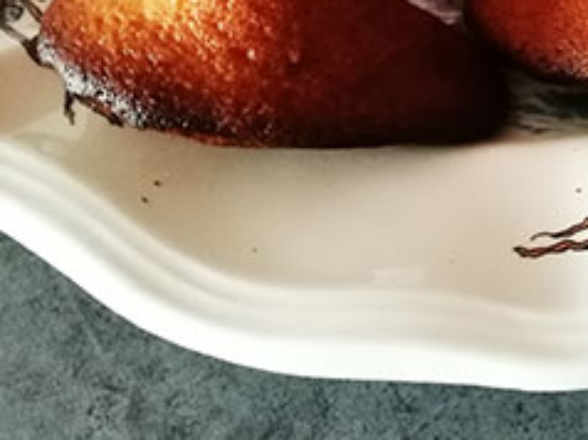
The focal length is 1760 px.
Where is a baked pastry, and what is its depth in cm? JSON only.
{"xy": [268, 40], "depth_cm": 27.8}
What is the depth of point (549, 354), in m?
0.255
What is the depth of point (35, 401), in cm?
28.2
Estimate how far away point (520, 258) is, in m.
0.269
